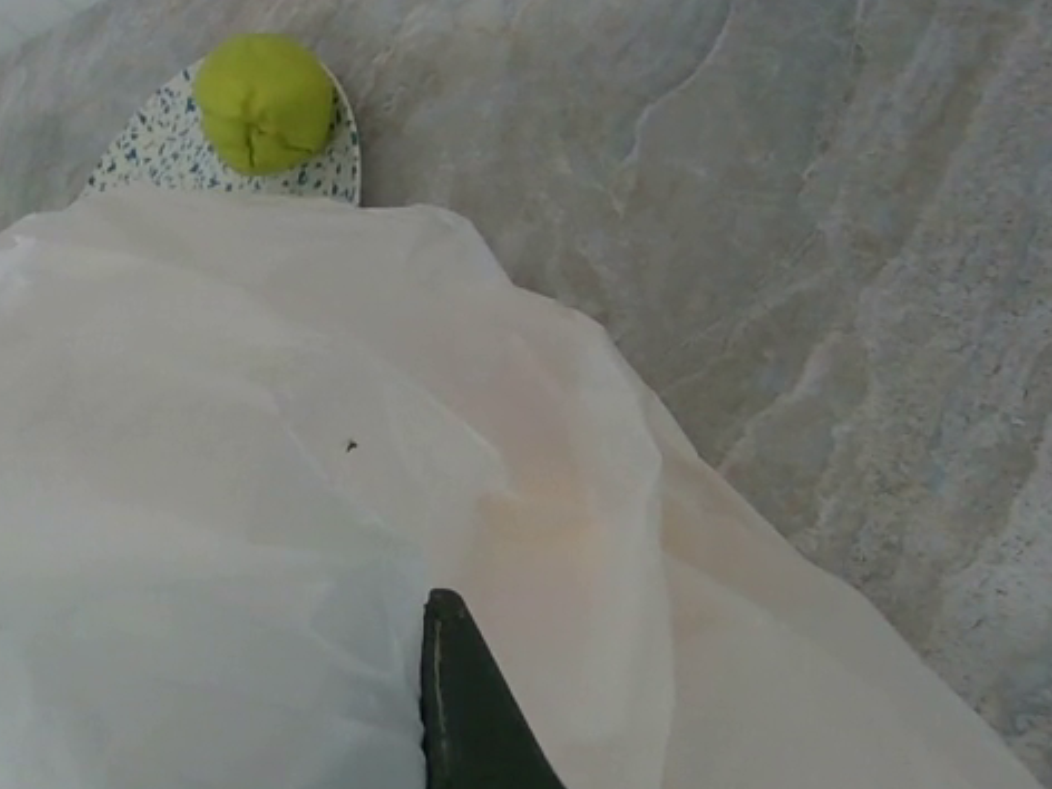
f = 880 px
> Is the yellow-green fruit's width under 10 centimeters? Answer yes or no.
Yes.
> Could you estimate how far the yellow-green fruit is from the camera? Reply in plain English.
Estimated at 39.0 centimeters.
